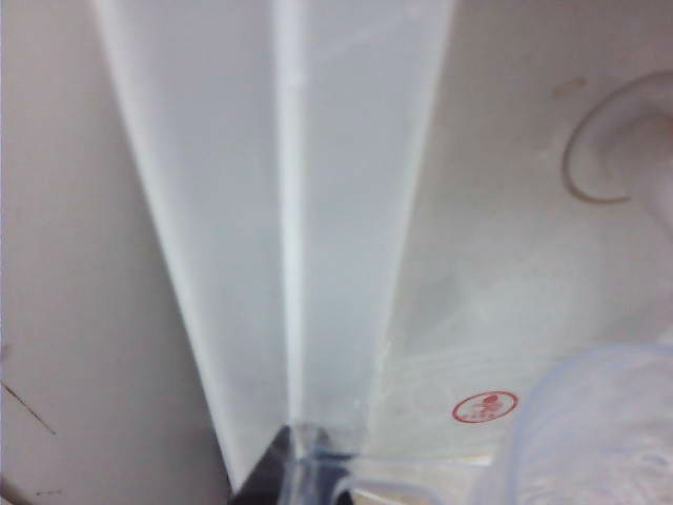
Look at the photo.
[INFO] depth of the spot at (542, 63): 8.9 cm
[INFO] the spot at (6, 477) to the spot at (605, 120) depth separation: 9.2 cm
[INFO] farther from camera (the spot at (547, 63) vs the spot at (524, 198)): the spot at (524, 198)
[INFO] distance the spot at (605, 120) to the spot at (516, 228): 3.1 cm
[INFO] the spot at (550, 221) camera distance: 11.8 cm
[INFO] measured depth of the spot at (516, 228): 11.9 cm
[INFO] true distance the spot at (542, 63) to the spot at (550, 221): 4.2 cm
